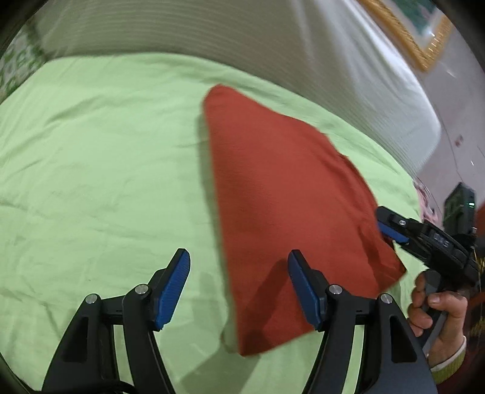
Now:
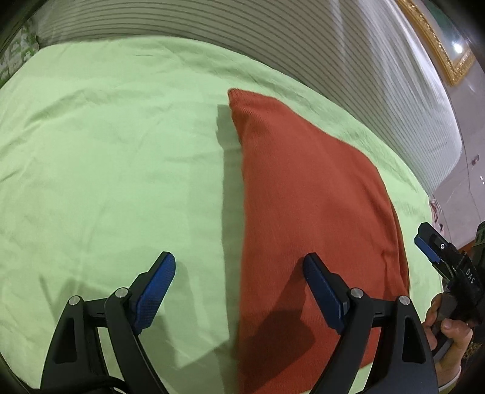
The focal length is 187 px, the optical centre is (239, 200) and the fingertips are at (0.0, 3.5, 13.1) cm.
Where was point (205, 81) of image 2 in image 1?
[199, 89]
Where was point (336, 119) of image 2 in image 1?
[311, 113]
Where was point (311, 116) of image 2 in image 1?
[287, 112]
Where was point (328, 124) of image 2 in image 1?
[303, 117]
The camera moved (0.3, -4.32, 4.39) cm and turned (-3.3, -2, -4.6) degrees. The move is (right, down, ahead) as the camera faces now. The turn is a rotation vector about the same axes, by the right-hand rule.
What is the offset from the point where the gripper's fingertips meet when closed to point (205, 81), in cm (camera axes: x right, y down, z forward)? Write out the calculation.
Match in image 1: (199, 89)
Lens distortion: too large to triangulate
Depth ≈ 19.9 cm
Right of the camera ≈ -4.3 cm
Down from the camera ≈ -15.1 cm
From the fingertips = (right, down, depth) − fingertips = (-4.3, -15.1, 19.9) − (0.0, 3.5, 13.1) = (-4.3, -18.6, 6.8) cm
Would the fingertips close on that exact spot? no
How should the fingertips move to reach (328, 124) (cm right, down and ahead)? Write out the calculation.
Match in image 1: (303, 117)
Lens distortion: large, but it mostly cancels out here
With the camera's turn undone = (303, 117) rotated by (3.3, 2, 4.6) degrees = (319, 108)
Disparity in y = 108 − 124 = -16 px
Pixels from centre = 108 − 200 = -92 px
Depth = (focal length × move down − pixels from centre × move ahead) ÷ disparity = (187 × (-4.32) − (-92) × 4.39) ÷ (-16) = (-807.84 − (-403.88)) ÷ (-16) = -403.96 ÷ (-16) = 25.2 cm
Right of the camera ≈ 14.0 cm
Down from the camera ≈ -12.0 cm
From the fingertips = (right, down, depth) − fingertips = (14.0, -12.0, 25.2) − (0.0, 3.5, 13.1) = (14.0, -15.5, 12.1) cm
Would the fingertips close on that exact spot? no
